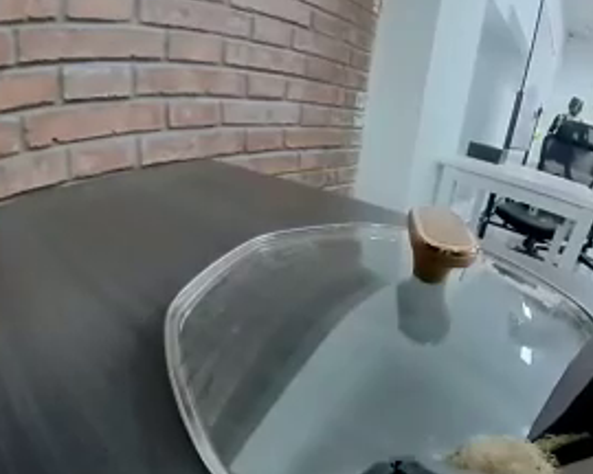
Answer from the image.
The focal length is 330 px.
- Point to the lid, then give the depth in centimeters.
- x=323, y=356, 17.7 cm
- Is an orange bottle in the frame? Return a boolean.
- false
